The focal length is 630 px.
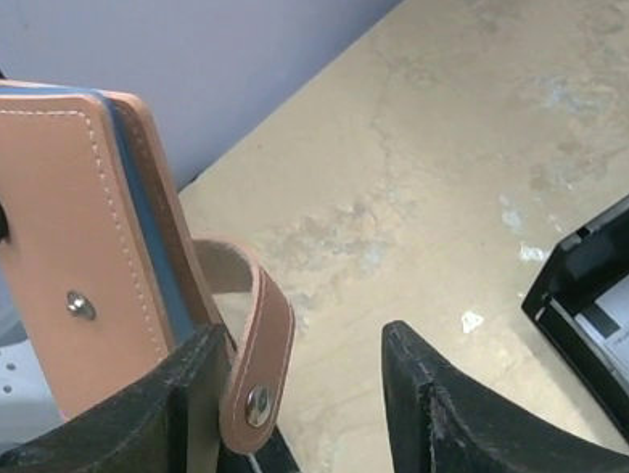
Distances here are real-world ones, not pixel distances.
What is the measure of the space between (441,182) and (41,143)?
0.458m

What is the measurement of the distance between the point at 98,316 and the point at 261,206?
19.61 inches

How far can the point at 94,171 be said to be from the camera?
0.422 feet

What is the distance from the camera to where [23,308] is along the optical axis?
7.03 inches

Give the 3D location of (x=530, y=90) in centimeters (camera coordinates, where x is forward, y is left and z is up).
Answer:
(55.9, -18.8, 12.7)

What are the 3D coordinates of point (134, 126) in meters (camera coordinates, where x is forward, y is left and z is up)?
(0.128, 0.036, 0.022)

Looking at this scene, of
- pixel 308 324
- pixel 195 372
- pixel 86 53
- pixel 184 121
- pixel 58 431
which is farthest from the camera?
pixel 184 121

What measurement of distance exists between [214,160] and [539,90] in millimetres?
373

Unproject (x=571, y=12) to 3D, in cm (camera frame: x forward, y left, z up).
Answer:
(57.7, -23.2, 20.2)

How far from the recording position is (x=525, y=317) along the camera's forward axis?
47.0 cm

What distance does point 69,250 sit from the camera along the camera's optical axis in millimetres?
148

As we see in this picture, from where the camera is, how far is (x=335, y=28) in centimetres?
70.6

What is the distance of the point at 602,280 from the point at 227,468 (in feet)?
1.093

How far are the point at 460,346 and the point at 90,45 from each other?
0.438 meters

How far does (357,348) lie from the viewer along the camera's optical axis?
525 mm

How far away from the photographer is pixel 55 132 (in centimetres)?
13.1

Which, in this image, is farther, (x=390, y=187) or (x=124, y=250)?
(x=390, y=187)

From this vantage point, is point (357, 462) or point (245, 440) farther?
point (357, 462)

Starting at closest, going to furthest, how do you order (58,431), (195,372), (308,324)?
(58,431) < (195,372) < (308,324)

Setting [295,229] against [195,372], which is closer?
[195,372]

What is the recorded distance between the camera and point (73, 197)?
0.451 feet

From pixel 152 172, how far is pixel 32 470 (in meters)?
0.078

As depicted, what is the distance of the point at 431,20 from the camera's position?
655 mm
